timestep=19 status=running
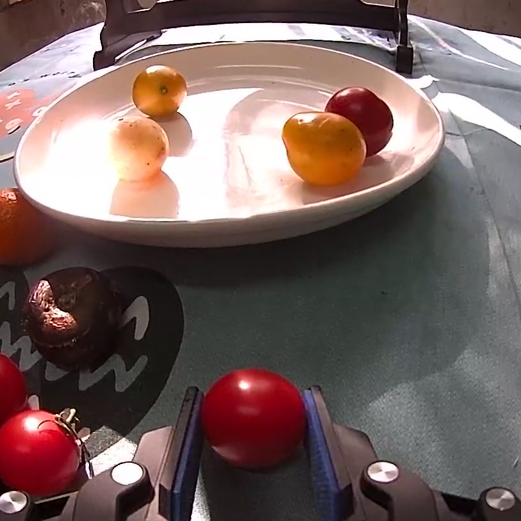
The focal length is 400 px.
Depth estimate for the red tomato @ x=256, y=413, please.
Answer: 10 centimetres
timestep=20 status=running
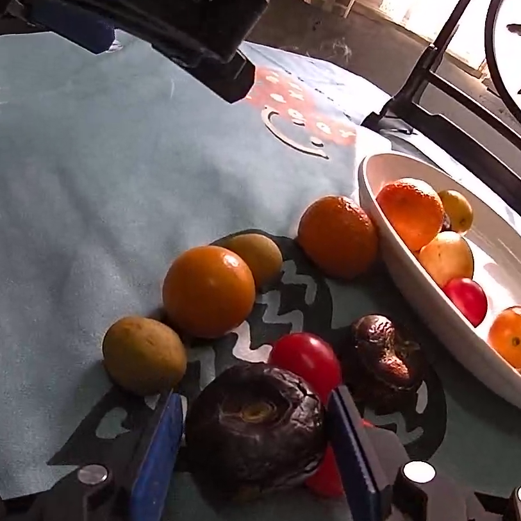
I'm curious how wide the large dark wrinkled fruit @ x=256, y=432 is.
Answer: 4 centimetres
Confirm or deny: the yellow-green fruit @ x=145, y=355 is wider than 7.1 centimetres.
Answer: No
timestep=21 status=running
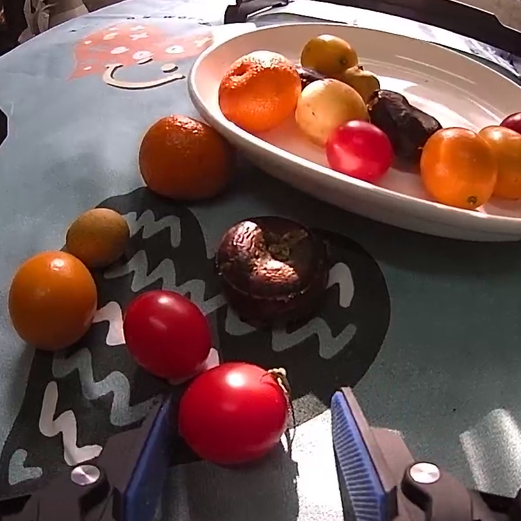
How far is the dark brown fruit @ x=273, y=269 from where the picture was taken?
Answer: 14 centimetres
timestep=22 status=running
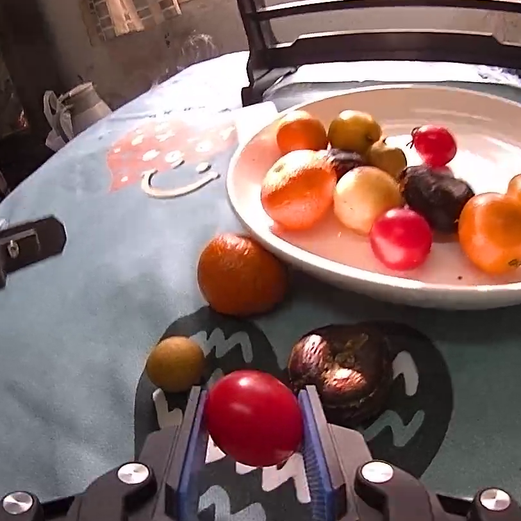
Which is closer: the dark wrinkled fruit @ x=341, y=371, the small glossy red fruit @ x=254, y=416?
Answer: The small glossy red fruit
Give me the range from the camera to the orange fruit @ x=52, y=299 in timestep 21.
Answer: 12 centimetres
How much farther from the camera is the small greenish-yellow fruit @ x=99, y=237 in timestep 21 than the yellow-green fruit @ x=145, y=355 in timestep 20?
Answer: 3 centimetres
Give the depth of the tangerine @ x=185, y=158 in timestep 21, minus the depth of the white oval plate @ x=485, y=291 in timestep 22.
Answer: 3 centimetres
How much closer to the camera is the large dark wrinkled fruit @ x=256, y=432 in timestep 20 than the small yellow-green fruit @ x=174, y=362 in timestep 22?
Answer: 7 centimetres
